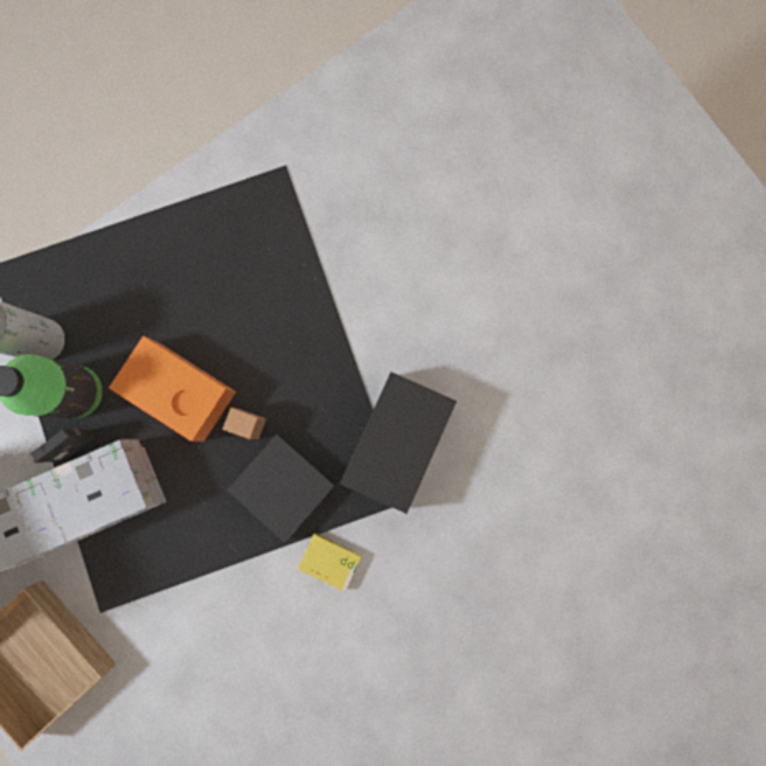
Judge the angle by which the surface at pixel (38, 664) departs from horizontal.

about 0°

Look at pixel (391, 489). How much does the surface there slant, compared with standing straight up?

about 90°

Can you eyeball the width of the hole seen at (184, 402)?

about 2.9 centimetres

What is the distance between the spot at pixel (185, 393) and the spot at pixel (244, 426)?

about 7.8 centimetres

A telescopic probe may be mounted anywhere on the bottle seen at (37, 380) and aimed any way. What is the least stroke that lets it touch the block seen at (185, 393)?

about 2.8 centimetres

